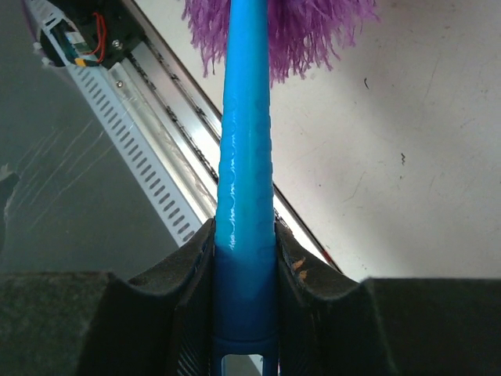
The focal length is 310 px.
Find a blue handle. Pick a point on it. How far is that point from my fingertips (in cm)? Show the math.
Where the fingertips would meet: at (246, 227), depth ≈ 14.9 cm
Blue handle: at (244, 301), depth ≈ 9.8 cm
Forward = object depth - fingertip depth = 9.8 - 14.9 = -5.1 cm
Right of the fingertips ≈ 0.0 cm
Down from the fingertips ≈ 1.8 cm
Straight-line distance = √(forward² + right² + down²) = √((-5.1)² + 0.0² + 1.8²) = 5.4 cm
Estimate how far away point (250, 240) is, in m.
0.104
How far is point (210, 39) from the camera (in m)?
0.164
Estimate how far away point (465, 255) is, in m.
0.276
